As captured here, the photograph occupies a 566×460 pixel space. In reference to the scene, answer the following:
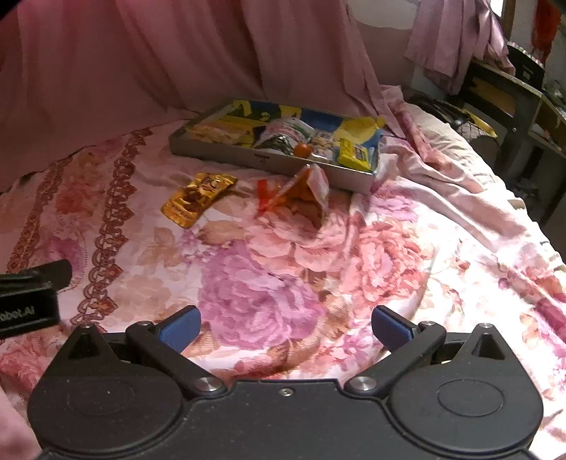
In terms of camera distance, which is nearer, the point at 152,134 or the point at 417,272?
the point at 417,272

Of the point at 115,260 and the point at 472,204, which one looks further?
the point at 472,204

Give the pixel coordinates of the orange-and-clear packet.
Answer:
(300, 193)

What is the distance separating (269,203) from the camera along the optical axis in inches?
13.84

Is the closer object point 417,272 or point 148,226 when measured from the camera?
point 417,272

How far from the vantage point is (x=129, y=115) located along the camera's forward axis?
49.2cm

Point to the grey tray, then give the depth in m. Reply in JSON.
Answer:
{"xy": [261, 157], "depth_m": 0.385}

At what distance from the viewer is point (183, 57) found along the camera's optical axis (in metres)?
0.459

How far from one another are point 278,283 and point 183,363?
0.219 meters

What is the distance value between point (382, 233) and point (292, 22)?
1.898 ft

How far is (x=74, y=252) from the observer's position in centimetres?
26.4

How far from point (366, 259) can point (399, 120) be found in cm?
44.6

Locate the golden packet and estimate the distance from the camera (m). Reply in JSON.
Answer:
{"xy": [196, 202], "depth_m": 0.345}

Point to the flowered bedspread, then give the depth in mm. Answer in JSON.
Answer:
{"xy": [388, 255], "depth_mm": 316}

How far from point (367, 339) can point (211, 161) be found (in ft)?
1.178

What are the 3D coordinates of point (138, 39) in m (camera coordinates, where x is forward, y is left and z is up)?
(0.393, 0.333, 0.463)

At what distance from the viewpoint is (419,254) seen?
1.024ft

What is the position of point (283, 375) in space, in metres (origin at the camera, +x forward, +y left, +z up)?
(0.213, 0.002, -0.115)

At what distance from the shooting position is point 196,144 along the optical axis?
1.326 ft

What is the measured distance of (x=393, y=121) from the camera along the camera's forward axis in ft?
1.844

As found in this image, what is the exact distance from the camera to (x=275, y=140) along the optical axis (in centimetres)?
42.2
